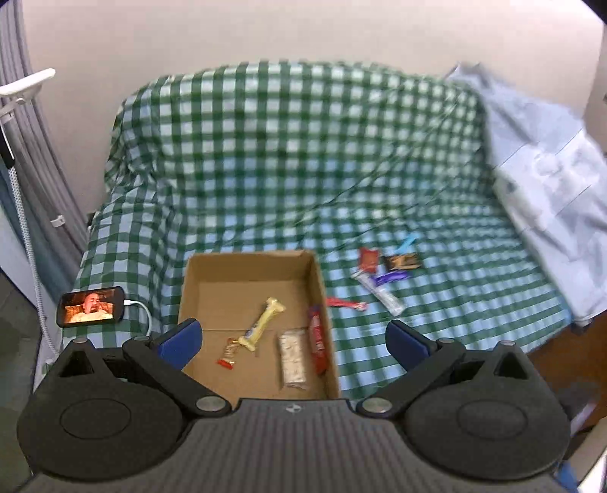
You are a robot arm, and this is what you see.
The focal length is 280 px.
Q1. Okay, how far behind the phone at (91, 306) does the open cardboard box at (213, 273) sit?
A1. 21.2 centimetres.

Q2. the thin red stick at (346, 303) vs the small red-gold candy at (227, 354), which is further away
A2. The thin red stick.

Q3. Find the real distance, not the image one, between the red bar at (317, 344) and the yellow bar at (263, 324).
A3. 13.0 centimetres.

